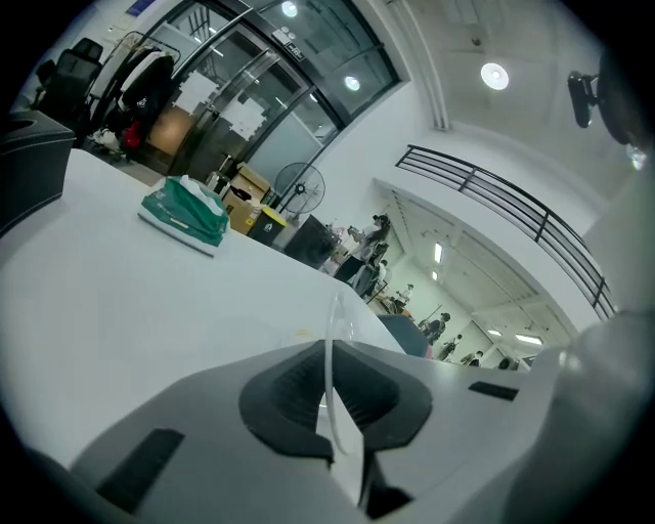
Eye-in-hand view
Operator: Looking at this photo, would you say pixel [425, 353] is nearer to the camera than pixel [217, 165]? Write 1 for yes and 0 for no.
Robot: 1
Operator: Which sits in front relative to the camera, pixel [395, 206] or pixel [274, 339]?
Robot: pixel [274, 339]
Operator: Is pixel [435, 270] in front of pixel [209, 261], as seen from the camera? Write 1 for yes and 0 for no.
Robot: 0
Operator: Can you tell how far pixel [456, 181] is from the camera?
Robot: 2.15 m
Operator: Calculate the distance from pixel [209, 261] to pixel [425, 353].
Robot: 1.02 m
